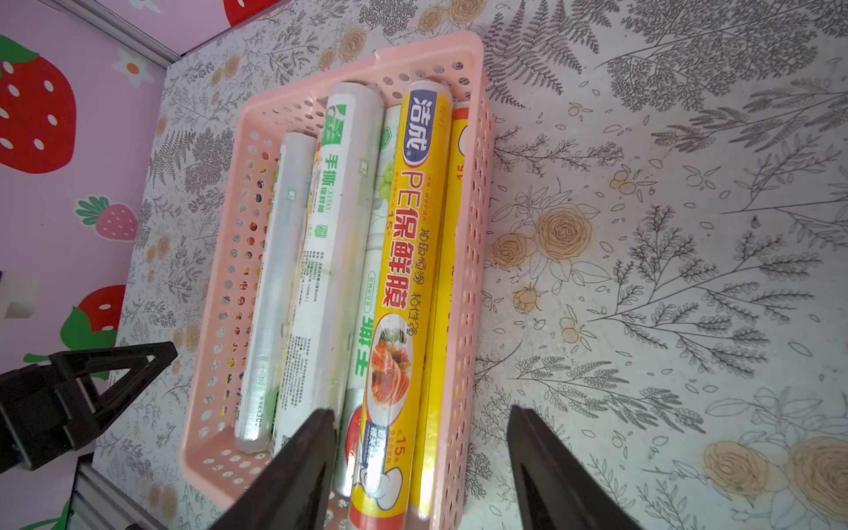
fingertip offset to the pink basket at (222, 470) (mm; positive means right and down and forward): (-178, 189, 97)
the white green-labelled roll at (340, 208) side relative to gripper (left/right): left
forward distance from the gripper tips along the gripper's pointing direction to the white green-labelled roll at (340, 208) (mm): 163
